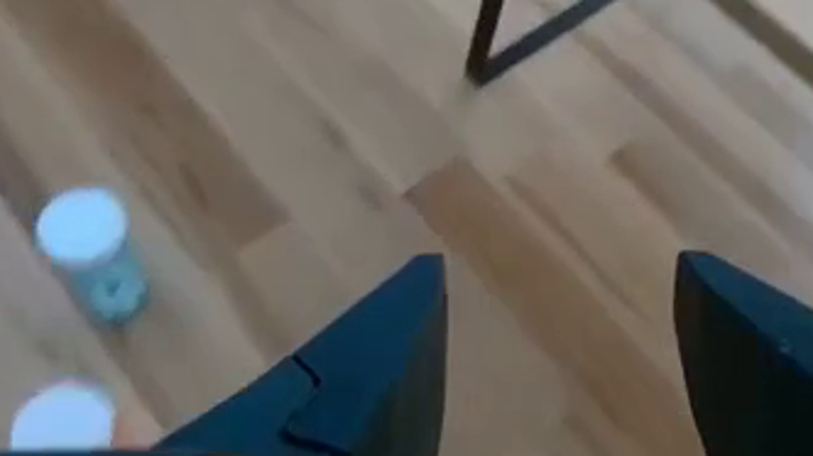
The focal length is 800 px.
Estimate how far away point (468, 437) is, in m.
0.311
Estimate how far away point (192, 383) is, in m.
0.301
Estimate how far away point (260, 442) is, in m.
0.059
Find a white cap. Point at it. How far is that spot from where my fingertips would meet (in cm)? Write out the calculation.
Where the fingertips would meet: at (575, 283), depth ≈ 10.9 cm
White cap: at (82, 221), depth ≈ 26.1 cm
Forward = object depth − fingertip depth = 26.1 − 10.9 = 15.2 cm
Right of the fingertips ≈ -14.8 cm
Down from the fingertips ≈ 0.6 cm
Total distance = √(forward² + right² + down²) = √(15.2² + (-14.8)² + 0.6²) = 21.2 cm
